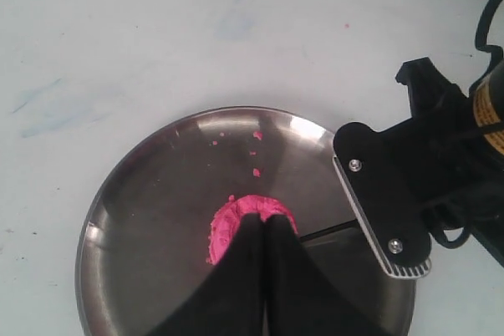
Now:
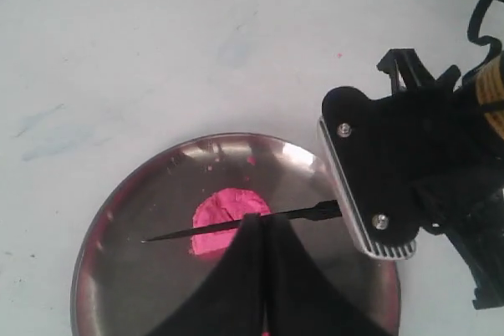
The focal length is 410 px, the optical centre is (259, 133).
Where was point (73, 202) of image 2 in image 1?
[74, 179]
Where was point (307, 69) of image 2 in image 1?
[313, 41]
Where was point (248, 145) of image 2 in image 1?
[254, 119]
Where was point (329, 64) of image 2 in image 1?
[336, 36]
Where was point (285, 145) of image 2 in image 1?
[293, 118]
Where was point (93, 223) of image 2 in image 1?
[96, 199]
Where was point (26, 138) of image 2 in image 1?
[23, 114]
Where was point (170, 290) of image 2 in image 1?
[178, 266]
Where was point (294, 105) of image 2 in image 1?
[300, 78]
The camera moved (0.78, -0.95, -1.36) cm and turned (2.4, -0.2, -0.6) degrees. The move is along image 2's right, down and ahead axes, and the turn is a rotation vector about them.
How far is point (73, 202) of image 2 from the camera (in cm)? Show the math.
Same point in image 1: (74, 179)
Lens distortion: small
With the camera's turn undone = (74, 179) rotated by (-2.4, 0.2, 0.6) degrees = (74, 194)
Parallax in y = 194 - 202 = -8 px, too small to triangulate
Depth by eye: about 38.4 cm
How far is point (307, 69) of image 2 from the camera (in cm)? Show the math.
Same point in image 1: (313, 41)
Lens distortion: small
With the camera's turn undone = (313, 41) rotated by (-2.4, 0.2, 0.6) degrees = (315, 59)
Parallax in y = 59 - 69 = -10 px
Pixels from centre = 59 - 133 = -74 px
Depth = (focal length * move down - pixels from centre * move ahead) / parallax = (410 * (-0.95) - (-74) * (-1.36)) / (-10) = (-389.5 - 100.64) / (-10) = -490.14 / (-10) = 49.0 cm
